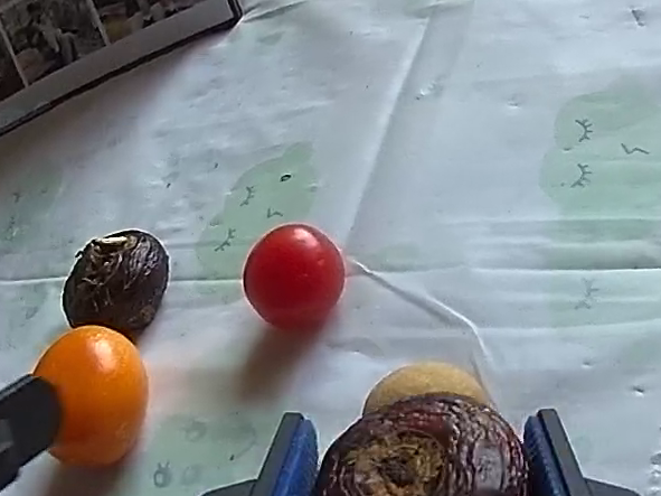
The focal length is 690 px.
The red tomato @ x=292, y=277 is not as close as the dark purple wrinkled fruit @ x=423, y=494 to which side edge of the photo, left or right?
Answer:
right
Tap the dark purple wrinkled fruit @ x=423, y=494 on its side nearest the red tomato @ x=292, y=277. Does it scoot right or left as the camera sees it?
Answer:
right
